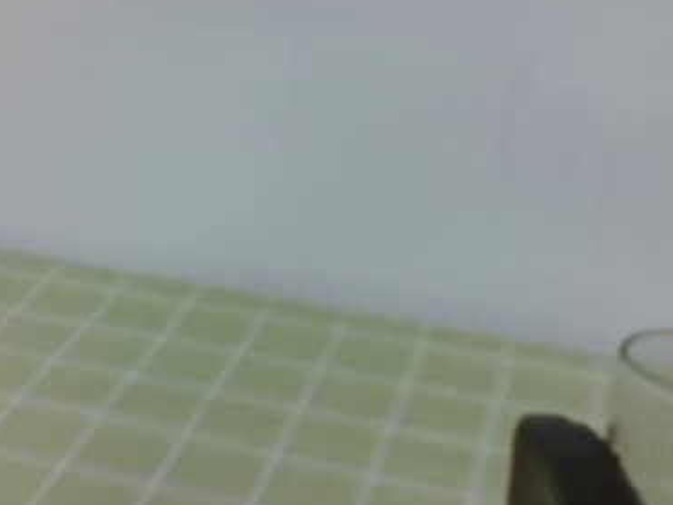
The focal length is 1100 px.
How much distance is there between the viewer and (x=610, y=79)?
0.580m

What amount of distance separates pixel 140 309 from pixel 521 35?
270 mm

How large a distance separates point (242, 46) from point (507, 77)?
14.5 centimetres

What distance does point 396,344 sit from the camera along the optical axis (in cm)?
64.6

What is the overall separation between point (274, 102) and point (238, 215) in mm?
78

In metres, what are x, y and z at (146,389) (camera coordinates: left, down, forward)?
(0.102, 0.074, 0.586)

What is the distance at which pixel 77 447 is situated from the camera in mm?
537

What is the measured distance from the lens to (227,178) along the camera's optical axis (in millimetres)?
658

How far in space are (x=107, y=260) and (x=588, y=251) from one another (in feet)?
0.970

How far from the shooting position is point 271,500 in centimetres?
51.3

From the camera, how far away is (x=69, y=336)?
0.627m

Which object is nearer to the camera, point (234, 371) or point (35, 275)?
point (234, 371)

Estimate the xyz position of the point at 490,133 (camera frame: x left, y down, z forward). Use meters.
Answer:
(-0.083, -0.064, 0.608)

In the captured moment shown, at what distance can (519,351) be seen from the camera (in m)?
0.647

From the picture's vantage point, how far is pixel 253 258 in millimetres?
682

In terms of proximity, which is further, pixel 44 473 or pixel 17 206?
pixel 17 206

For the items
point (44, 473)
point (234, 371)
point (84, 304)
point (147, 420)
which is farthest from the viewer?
point (84, 304)

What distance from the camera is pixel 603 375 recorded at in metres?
0.628

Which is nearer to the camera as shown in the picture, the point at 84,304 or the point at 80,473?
the point at 80,473

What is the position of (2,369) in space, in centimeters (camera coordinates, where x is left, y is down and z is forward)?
(18.3, 6.4, 59.2)

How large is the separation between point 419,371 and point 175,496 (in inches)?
6.73

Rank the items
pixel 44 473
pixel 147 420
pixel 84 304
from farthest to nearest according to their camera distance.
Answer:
pixel 84 304
pixel 147 420
pixel 44 473

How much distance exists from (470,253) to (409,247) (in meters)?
0.036
